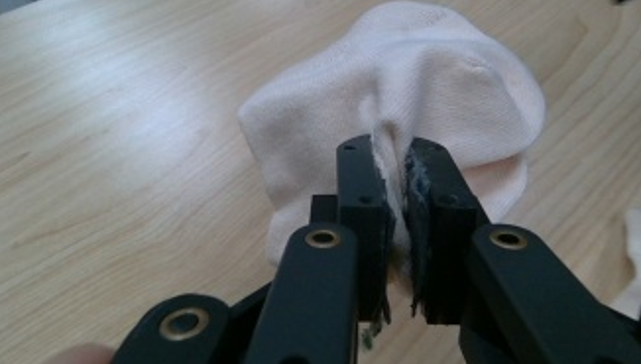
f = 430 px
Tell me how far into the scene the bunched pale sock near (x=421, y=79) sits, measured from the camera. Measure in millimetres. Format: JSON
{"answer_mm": 101}
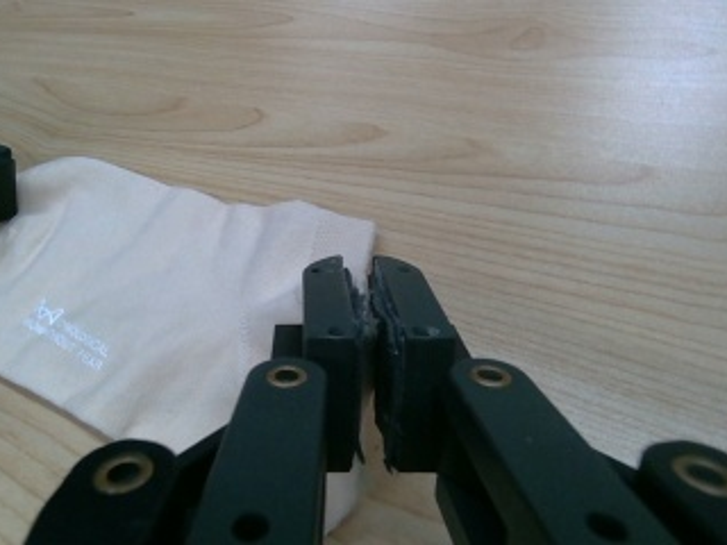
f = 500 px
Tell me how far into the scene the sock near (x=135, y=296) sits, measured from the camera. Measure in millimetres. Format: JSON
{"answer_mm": 145}
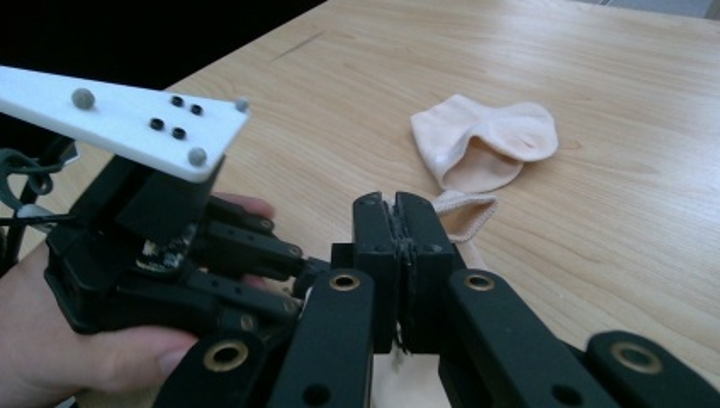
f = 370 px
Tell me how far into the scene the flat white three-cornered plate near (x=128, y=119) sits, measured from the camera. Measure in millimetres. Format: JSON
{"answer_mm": 104}
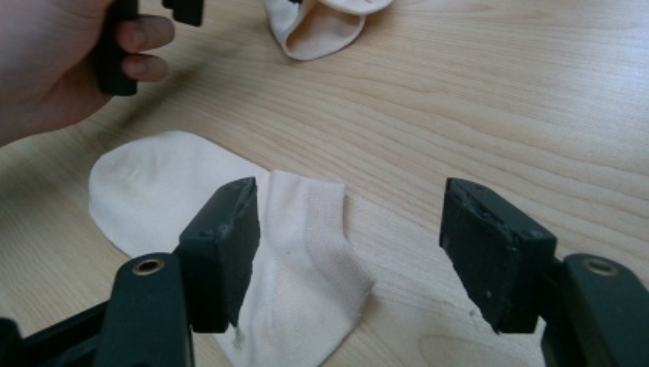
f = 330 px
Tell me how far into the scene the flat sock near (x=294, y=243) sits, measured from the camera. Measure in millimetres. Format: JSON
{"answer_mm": 154}
